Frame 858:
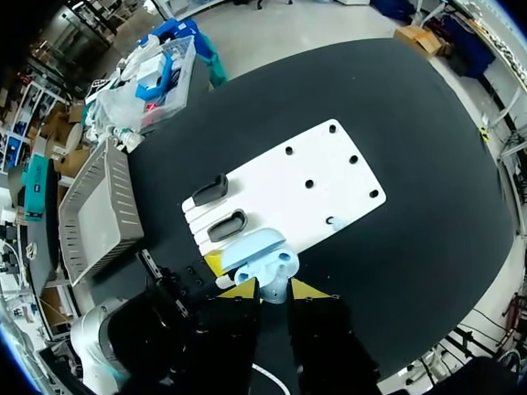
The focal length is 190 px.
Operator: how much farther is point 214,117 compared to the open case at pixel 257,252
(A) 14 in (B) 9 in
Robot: (B)
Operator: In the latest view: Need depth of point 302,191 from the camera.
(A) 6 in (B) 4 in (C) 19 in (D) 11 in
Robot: (D)
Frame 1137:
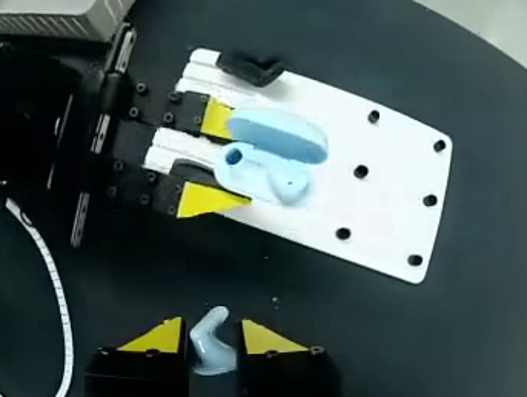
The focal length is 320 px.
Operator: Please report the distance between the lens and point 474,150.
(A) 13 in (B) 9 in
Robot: (A)
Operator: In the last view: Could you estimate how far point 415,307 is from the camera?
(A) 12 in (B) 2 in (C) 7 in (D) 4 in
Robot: (A)
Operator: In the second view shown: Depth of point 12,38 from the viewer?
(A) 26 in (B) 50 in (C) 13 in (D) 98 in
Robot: (C)
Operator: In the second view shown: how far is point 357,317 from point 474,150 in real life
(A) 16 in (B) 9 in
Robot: (B)
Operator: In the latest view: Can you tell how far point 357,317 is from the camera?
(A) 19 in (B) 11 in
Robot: (B)
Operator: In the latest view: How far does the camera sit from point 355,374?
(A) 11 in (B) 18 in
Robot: (A)
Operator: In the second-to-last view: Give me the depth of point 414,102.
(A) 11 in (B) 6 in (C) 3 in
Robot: (A)
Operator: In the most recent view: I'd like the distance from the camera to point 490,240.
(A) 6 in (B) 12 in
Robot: (B)
